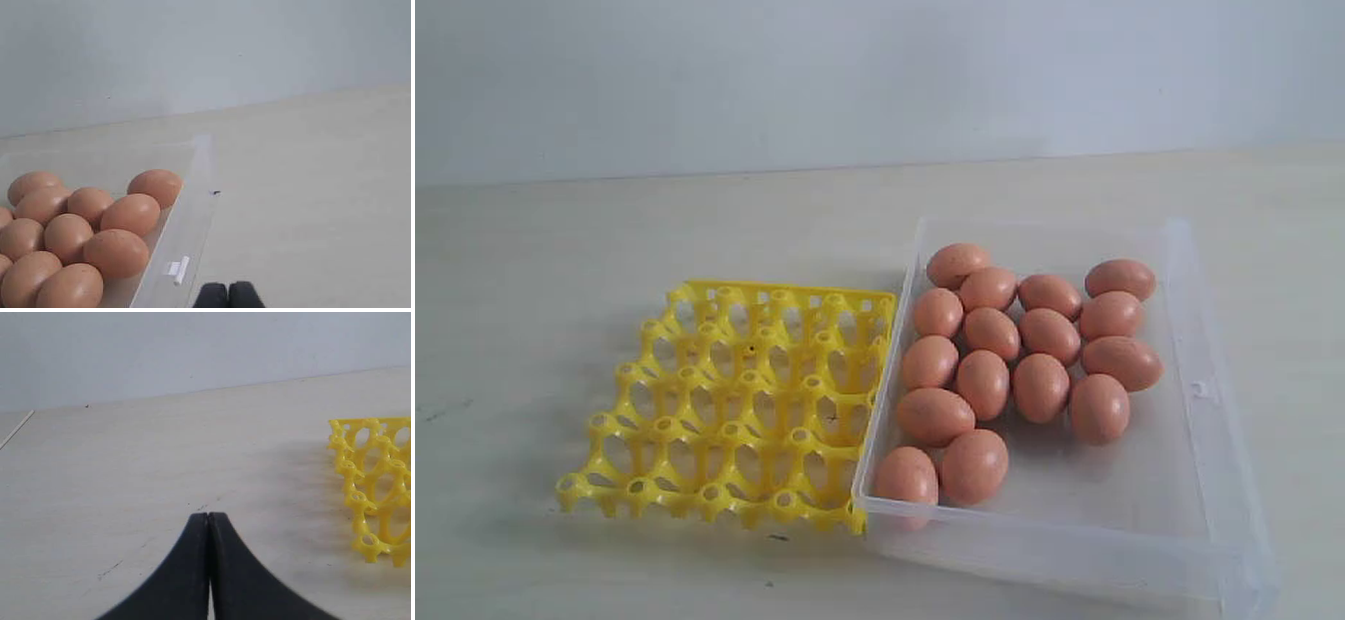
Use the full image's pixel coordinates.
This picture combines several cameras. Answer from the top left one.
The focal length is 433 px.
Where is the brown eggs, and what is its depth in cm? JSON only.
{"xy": [70, 237], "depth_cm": 37.9}
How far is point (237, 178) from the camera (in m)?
0.515
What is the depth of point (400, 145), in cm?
53.7
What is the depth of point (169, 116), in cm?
69.6
